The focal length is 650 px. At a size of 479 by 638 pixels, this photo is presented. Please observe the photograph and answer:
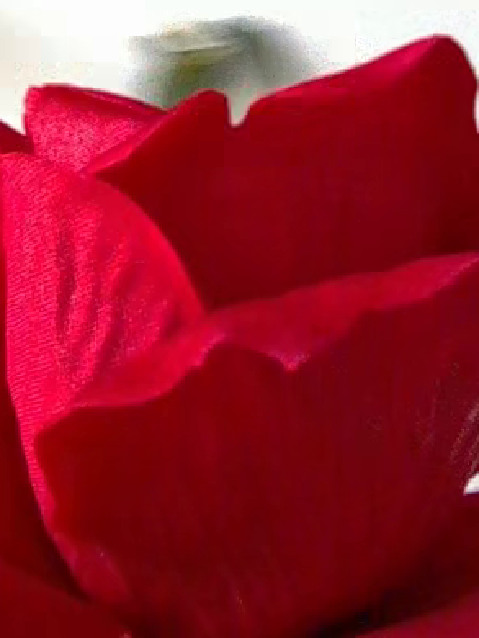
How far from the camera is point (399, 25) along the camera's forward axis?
319 mm

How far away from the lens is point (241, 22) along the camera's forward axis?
299mm

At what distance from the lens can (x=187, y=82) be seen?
0.933 ft

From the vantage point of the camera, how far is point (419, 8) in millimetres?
323

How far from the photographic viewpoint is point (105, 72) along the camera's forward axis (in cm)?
28.4

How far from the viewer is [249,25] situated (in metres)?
0.299

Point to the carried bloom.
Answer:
[242,388]

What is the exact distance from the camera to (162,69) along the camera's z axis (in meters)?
0.288
